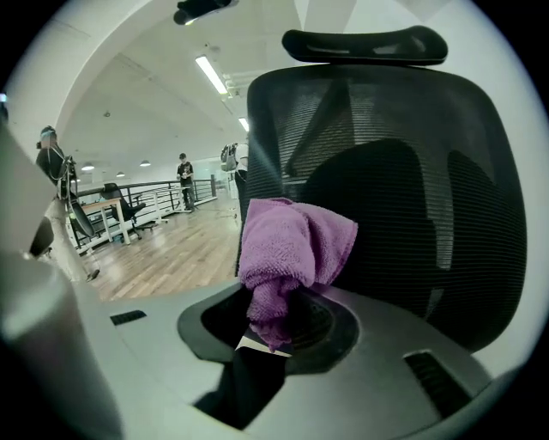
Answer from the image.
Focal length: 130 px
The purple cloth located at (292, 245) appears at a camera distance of 3.4 inches.
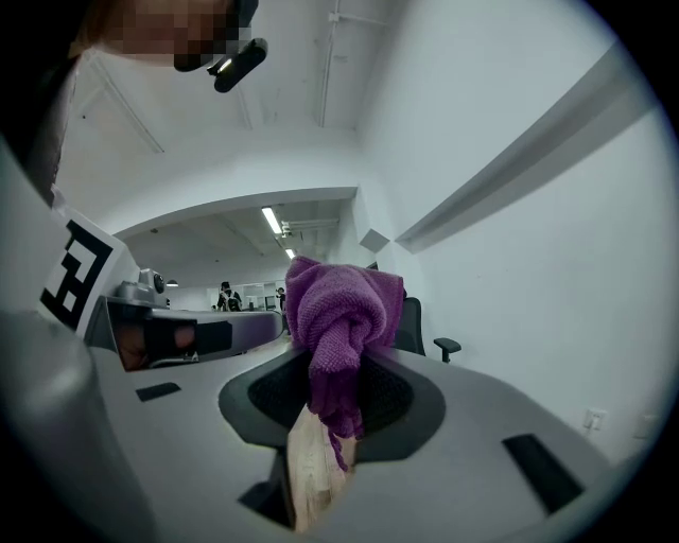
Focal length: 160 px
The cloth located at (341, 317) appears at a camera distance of 3.5 inches.
